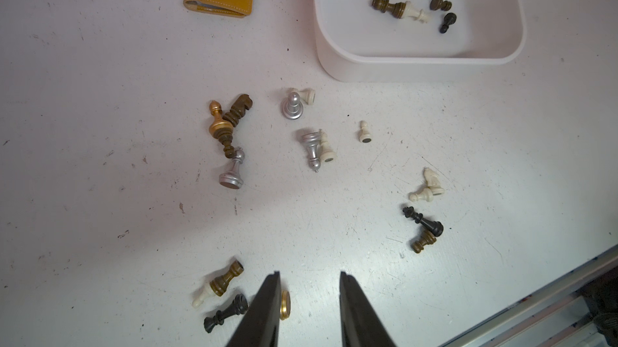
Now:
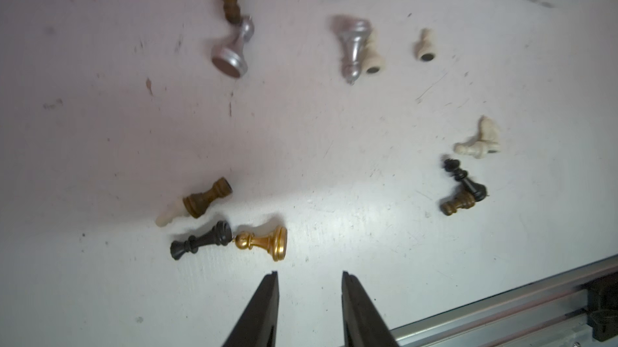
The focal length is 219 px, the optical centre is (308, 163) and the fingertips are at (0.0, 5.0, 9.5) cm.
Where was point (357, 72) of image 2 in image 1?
[318, 164]
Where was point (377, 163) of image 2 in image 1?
[349, 223]
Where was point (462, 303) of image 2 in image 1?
[461, 331]
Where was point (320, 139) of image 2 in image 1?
[302, 215]
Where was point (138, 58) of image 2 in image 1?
[173, 191]
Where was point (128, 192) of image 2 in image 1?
[172, 285]
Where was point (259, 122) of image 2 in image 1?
[256, 214]
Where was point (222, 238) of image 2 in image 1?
[240, 308]
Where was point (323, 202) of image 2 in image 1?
[314, 263]
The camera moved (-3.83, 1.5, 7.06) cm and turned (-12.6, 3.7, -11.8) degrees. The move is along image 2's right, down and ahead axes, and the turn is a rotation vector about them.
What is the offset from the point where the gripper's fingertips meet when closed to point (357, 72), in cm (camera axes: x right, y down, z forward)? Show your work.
In image 1: (318, 164)
Lens distortion: small
Without the rotation = (318, 164) rotated by (12.6, -3.7, 11.8) degrees = (309, 116)
Disparity in x = 309 - 357 = -48 px
Pixels from centre = 309 - 308 = 1 px
Depth = (focal length · move right - pixels from centre · move ahead) / disparity = (219 · (-3.83) - 1 · 7.06) / (-48) = (-838.77 - 7.06) / (-48) = -845.83 / (-48) = 17.6 cm
Right of the camera ≈ 4.0 cm
Down from the camera ≈ -6.9 cm
From the fingertips = (right, down, depth) - fingertips = (4.0, -6.9, 17.6) - (0.0, 5.0, 9.5) = (4.0, -11.9, 8.1) cm
Between the fingers? no
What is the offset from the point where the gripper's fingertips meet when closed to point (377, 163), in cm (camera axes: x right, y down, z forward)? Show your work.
In image 1: (349, 223)
Lens distortion: small
Without the rotation = (349, 223) rotated by (12.6, -3.7, 11.8) degrees = (326, 179)
Disparity in x = 326 - 377 = -51 px
Pixels from centre = 326 - 308 = 18 px
Depth = (focal length · move right - pixels from centre · move ahead) / disparity = (219 · (-3.83) - 18 · 7.06) / (-51) = (-838.77 - 127.08) / (-51) = -965.85 / (-51) = 18.9 cm
Right of the camera = (x - centre x) · depth / focal length = (377 - 308) · 18.9 / 219 = 6.0 cm
Down from the camera = (y - centre y) · depth / focal length = (163 - 163) · 18.9 / 219 = 0.0 cm
From the fingertips = (right, down, depth) - fingertips = (6.0, 0.0, 18.9) - (0.0, 5.0, 9.5) = (6.0, -5.0, 9.4) cm
Between the fingers? no
